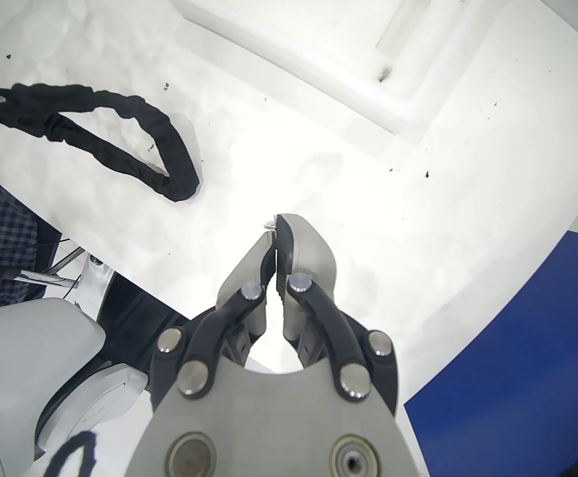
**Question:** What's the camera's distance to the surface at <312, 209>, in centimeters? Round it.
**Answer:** 28 cm

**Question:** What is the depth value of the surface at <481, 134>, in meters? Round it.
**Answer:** 0.23 m

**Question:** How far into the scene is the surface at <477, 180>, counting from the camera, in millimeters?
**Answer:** 240 mm

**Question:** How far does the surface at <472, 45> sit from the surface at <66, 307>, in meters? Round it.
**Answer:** 0.70 m

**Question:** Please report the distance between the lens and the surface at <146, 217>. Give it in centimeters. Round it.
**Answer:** 32 cm

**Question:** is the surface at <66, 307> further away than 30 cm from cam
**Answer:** Yep

